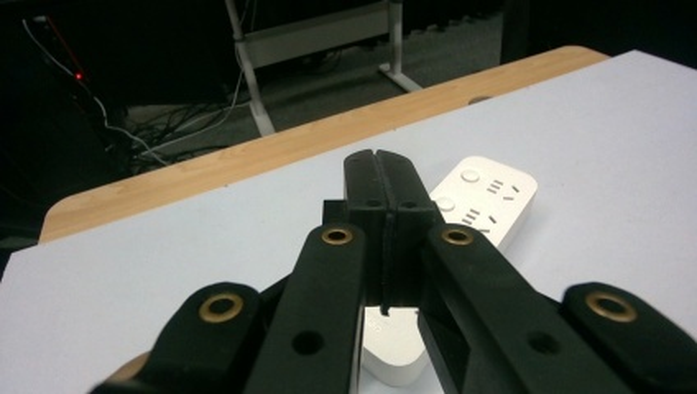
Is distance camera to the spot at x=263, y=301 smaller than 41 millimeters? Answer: No
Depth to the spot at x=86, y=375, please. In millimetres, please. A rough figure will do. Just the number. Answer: 239
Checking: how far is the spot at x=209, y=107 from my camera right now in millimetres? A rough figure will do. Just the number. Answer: 1945
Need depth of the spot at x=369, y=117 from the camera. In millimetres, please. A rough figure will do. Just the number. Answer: 475
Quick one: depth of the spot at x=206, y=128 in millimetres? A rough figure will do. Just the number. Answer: 1787
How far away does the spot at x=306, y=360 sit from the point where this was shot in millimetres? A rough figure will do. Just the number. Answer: 47
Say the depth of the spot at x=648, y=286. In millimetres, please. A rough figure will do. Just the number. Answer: 252
